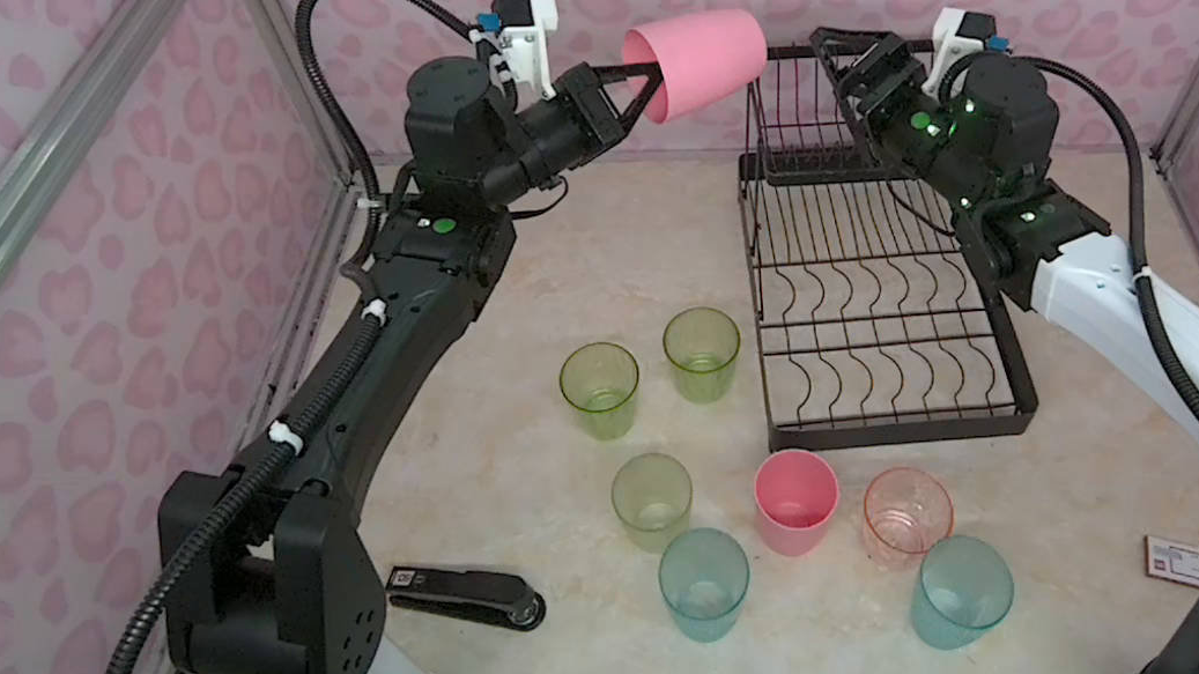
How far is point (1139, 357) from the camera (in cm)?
54.5
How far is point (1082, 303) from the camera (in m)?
0.577
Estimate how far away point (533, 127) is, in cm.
66.5
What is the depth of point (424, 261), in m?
0.578
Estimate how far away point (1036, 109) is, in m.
0.594
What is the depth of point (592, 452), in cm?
94.6
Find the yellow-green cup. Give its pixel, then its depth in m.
(651, 503), 0.898 m
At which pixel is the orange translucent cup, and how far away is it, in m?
(907, 510), 0.896 m
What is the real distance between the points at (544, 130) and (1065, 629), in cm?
67.9
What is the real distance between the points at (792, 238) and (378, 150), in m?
0.619
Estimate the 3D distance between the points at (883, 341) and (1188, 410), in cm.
53.9
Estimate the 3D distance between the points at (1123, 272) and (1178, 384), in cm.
11.2
